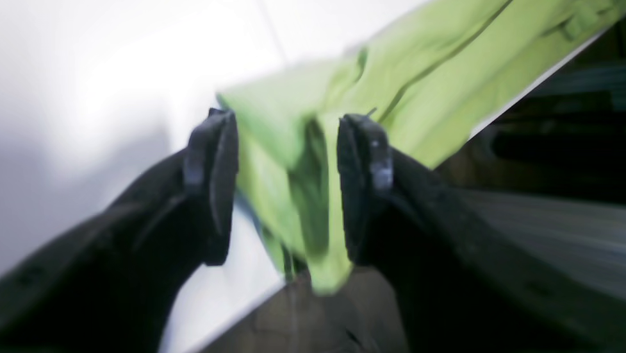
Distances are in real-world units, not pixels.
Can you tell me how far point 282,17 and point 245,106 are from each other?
2.58 inches

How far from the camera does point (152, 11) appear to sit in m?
0.174

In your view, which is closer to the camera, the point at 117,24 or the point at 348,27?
the point at 117,24

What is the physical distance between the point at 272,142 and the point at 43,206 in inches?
4.63

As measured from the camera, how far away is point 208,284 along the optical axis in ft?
0.691

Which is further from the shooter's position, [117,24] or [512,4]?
[512,4]

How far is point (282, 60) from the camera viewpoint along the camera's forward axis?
21.4 centimetres

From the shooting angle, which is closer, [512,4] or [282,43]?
[282,43]

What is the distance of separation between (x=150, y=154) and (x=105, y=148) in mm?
22

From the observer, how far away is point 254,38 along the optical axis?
8.01 inches

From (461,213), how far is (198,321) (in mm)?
188

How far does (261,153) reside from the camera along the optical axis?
0.634 ft

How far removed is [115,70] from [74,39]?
22 millimetres

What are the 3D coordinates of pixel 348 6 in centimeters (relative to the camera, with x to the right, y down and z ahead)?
(2.4, -11.6, 23.4)

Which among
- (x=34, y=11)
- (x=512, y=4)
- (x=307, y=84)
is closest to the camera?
(x=34, y=11)

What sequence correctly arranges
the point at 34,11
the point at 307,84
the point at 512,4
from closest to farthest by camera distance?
the point at 34,11, the point at 307,84, the point at 512,4

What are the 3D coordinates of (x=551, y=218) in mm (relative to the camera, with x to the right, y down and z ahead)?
(240, 42, 368)

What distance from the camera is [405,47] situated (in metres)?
0.247

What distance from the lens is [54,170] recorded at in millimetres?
161

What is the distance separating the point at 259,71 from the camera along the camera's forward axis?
207 millimetres

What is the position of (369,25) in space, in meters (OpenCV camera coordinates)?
(0.039, -0.106, 0.243)

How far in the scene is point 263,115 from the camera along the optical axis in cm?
19.2

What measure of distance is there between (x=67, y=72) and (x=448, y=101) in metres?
0.239
